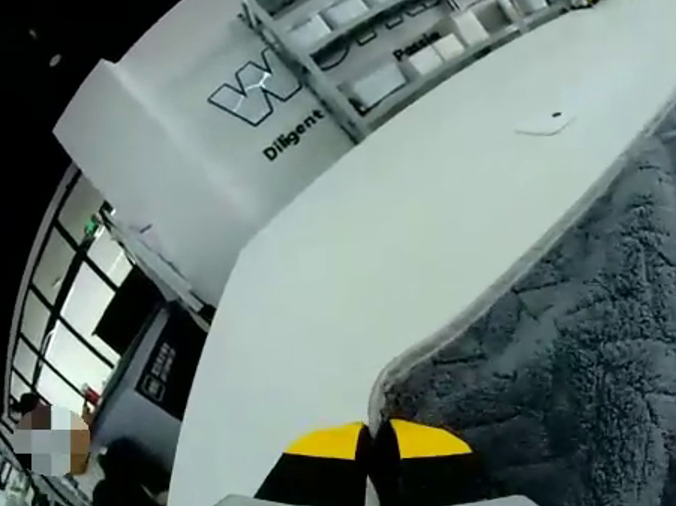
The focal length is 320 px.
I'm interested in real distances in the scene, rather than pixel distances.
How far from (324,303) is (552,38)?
2.331ft

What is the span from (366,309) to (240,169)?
2315 mm

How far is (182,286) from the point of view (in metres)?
2.027

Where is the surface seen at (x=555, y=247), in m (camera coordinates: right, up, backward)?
(0.100, 0.005, -0.123)

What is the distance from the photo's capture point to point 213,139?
2188mm

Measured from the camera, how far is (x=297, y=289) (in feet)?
1.044

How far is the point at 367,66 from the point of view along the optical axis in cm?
221.3

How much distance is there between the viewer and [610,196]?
0.112 meters

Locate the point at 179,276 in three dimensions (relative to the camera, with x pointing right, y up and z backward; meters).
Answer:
(-1.113, -0.138, -2.023)

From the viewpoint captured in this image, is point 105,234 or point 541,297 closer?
point 541,297

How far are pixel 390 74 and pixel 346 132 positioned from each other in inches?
22.49

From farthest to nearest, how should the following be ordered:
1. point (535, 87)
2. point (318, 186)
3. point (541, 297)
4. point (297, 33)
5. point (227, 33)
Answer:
point (227, 33) → point (297, 33) → point (318, 186) → point (535, 87) → point (541, 297)

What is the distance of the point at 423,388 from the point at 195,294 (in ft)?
7.958

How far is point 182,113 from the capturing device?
6.762 feet

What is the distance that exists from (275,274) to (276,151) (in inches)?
82.69

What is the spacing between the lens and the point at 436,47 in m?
1.892

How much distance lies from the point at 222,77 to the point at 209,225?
115.6 cm

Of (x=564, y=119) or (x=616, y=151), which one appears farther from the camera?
(x=564, y=119)

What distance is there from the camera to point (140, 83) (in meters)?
1.876

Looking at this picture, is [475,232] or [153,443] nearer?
[475,232]

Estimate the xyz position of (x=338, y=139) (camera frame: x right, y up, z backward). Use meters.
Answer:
(-0.014, 0.873, -2.350)

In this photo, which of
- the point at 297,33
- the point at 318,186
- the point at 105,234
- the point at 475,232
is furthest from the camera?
the point at 105,234

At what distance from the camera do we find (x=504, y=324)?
0.110 meters
